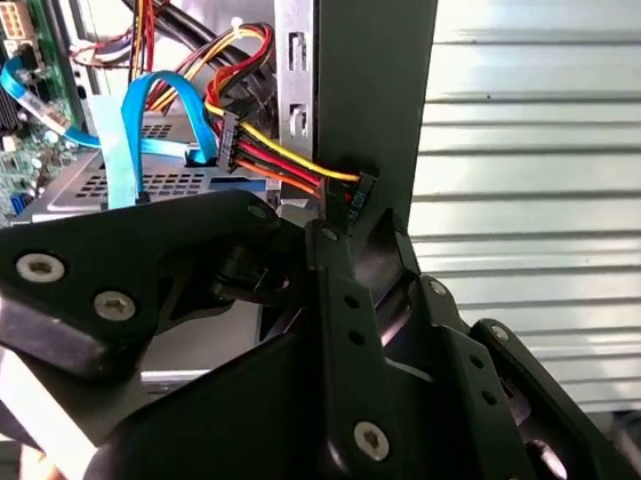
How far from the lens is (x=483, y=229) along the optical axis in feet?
1.279

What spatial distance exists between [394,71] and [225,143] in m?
0.060

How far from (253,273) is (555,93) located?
0.308m

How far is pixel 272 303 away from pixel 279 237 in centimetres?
1.7

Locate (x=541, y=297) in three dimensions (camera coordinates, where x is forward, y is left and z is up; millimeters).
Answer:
(437, -215, -56)

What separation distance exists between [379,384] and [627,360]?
0.545 m

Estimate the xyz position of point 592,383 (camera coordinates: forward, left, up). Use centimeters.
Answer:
(51.1, -31.2, -16.5)

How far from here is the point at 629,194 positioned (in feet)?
1.242

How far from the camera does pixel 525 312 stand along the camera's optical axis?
17.55 inches

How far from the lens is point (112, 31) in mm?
278

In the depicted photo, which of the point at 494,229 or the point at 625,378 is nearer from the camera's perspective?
the point at 494,229

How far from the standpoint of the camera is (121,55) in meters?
0.267

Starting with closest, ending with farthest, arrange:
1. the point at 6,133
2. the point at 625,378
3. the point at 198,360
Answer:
the point at 198,360 < the point at 6,133 < the point at 625,378

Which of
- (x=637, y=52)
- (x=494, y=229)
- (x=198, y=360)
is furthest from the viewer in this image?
(x=494, y=229)

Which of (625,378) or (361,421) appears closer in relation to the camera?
(361,421)

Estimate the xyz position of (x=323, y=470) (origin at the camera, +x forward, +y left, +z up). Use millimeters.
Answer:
(60, 0, -31)

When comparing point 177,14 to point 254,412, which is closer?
point 254,412

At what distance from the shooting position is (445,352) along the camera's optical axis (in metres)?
0.096

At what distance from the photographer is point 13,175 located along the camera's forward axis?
314 millimetres

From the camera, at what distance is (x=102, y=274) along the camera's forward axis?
0.073 metres

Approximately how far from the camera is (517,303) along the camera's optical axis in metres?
0.439

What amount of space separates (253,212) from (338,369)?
52 mm

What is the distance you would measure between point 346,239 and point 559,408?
64mm
